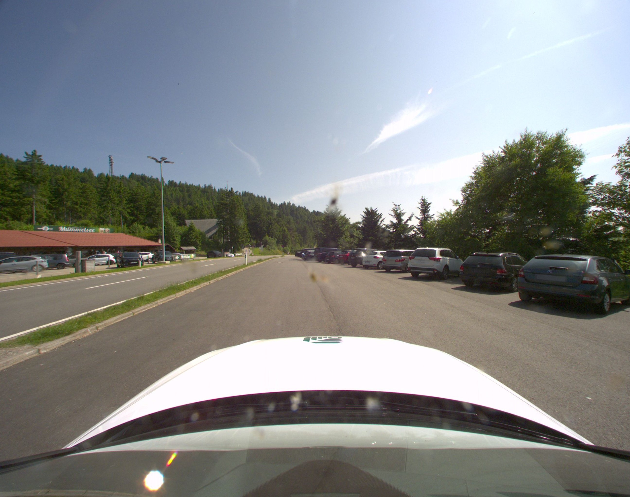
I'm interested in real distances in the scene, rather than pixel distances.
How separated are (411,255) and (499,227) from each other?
340 inches

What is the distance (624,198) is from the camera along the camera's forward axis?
12.0m

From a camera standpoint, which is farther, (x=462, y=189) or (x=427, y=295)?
(x=462, y=189)

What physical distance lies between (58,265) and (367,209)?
35.5 metres

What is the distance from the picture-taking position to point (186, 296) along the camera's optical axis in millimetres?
7672

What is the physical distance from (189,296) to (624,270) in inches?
519

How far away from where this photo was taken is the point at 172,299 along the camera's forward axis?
23.8 feet

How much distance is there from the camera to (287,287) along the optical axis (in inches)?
369

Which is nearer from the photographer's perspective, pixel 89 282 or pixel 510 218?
pixel 89 282

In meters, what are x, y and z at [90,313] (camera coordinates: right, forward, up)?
(-5.03, 5.18, -1.44)

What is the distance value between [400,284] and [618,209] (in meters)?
13.6

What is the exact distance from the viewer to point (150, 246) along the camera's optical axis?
2157 inches

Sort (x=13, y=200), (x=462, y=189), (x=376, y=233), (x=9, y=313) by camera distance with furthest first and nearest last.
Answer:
(x=13, y=200) → (x=376, y=233) → (x=462, y=189) → (x=9, y=313)

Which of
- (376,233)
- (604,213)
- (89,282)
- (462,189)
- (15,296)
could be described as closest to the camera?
(15,296)

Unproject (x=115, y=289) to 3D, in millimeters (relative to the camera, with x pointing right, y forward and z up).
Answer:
(-7898, 9147, -1640)

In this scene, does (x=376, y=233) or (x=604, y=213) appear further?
(x=376, y=233)

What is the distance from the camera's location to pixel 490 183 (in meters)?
15.5

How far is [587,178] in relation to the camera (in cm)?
1438

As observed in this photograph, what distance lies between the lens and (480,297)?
24.2ft

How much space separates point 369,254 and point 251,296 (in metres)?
13.1

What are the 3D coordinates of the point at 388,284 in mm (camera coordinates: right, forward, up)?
(2925, 9983, -1567)

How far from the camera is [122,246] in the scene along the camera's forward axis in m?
49.1

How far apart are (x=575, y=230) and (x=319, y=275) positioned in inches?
581
